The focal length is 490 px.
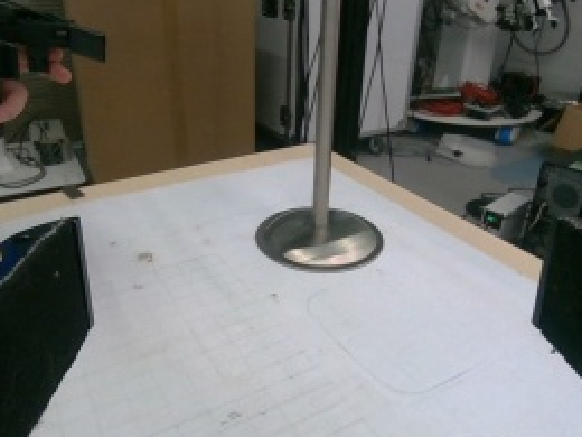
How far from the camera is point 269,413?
34.9cm

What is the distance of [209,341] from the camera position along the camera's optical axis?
16.24 inches

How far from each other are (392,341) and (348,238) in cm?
16.6

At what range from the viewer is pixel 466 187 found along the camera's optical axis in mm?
2360

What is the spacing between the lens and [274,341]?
41.6 centimetres

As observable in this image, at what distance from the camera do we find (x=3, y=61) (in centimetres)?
33.1

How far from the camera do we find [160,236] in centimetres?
57.0

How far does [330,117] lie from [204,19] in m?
1.597

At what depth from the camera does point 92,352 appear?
0.395 m

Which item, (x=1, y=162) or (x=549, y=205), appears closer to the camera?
(x=549, y=205)

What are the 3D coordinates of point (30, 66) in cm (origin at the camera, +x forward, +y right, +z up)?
(42.0, -23.4, 13.7)

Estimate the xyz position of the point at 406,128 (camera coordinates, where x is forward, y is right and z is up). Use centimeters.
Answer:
(300.5, 69.6, 54.5)

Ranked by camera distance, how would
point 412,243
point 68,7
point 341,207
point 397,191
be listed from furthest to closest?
point 68,7
point 397,191
point 341,207
point 412,243

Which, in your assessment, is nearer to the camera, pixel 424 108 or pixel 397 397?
pixel 397 397

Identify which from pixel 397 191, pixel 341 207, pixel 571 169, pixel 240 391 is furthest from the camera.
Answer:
pixel 571 169

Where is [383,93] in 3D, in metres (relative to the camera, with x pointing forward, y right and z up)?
(2.389, 0.447, 0.608)

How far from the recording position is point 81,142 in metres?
2.417

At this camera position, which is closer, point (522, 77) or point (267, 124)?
point (267, 124)

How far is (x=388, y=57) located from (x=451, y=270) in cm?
226.7

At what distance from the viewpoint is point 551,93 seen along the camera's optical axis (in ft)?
10.740

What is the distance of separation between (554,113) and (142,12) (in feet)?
8.154

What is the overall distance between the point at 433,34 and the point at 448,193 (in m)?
1.337

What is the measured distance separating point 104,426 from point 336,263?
10.95 inches
